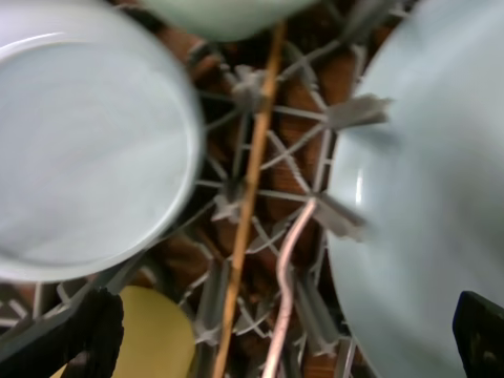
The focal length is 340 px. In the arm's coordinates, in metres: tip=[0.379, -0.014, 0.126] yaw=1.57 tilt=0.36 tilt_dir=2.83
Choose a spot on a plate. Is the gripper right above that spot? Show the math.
Plate: pixel (480, 182)
Going straight down, the gripper lands at: (265, 222)
Gap right in the image ≈ 0.090 m
Gap up in the image ≈ 0.032 m
Image right, in the arm's axes = (cos(yaw), sin(yaw)) = (cos(1.57), sin(1.57)) = (0.001, 1.000)
Image up, in the arm's axes = (-sin(yaw), cos(yaw)) = (-1.000, 0.001)
Move = gap right · image right + gap up · image up = 0.090 · (0.001, 1.000) + 0.032 · (-1.000, 0.001) = (-0.032, 0.090) m
Target = tip + move = (0.379, -0.014) + (-0.032, 0.090) = (0.347, 0.076) m
Distance to move = √((-0.032)² + 0.090²) = 0.096 m
Lined up (within 0.02 m)? 0.096 ≥ 0.02, so no
